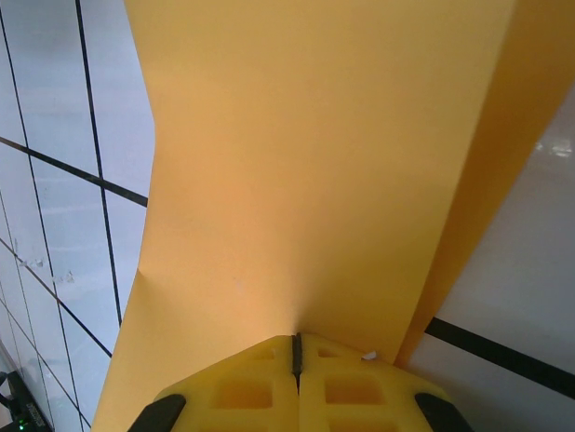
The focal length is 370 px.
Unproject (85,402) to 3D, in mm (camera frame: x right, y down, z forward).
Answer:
(-146, 135, 263)

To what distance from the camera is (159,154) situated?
116mm

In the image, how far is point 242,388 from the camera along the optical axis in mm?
71

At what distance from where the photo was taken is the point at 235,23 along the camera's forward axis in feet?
0.269

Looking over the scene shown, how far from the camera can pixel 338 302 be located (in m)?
0.080

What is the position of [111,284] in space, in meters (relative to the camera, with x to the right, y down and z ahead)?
(-0.084, 0.033, 0.175)

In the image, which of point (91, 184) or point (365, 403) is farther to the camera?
point (91, 184)

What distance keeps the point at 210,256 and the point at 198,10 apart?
6.5cm

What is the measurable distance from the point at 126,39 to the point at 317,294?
99 millimetres

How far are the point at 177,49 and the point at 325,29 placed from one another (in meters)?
0.049

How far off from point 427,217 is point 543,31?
30mm

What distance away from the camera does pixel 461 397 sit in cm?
6.7

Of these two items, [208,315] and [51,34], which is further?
[51,34]

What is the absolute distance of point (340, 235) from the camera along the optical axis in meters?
0.076

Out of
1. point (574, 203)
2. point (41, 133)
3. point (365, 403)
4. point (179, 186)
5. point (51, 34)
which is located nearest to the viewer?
point (574, 203)

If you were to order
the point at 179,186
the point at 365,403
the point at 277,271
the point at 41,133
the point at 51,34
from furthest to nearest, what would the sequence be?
the point at 41,133
the point at 51,34
the point at 179,186
the point at 277,271
the point at 365,403

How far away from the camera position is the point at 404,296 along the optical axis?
6.9 centimetres

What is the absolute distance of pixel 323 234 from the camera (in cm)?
7.9

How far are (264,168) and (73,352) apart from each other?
24.2 cm

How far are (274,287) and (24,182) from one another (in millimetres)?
225

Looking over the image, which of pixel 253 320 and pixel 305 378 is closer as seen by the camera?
pixel 305 378

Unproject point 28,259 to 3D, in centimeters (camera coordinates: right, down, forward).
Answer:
(-19.8, 3.3, 27.9)

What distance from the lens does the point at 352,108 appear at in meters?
0.067
